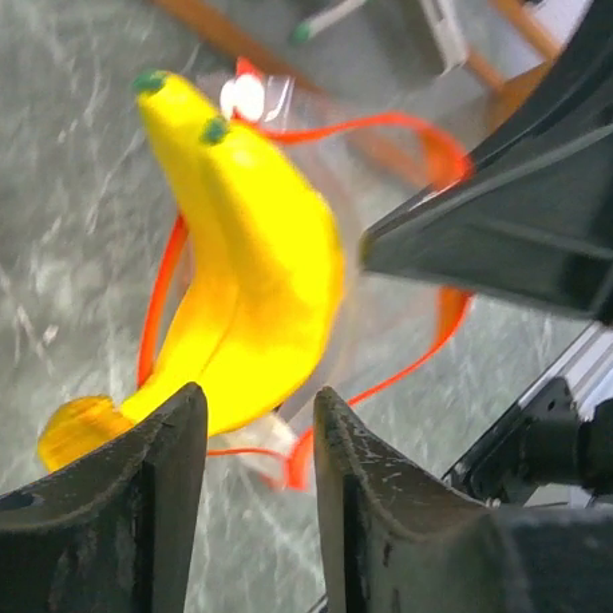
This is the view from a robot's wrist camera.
if the hand moves 2 centimeters straight ahead, does it still fall short of the banana near (253, 317)
(Y/N) Y.
For this frame, decide whether the end effector is aligned with the banana near (253, 317) to within 1.4 centimeters. (Y/N) N.
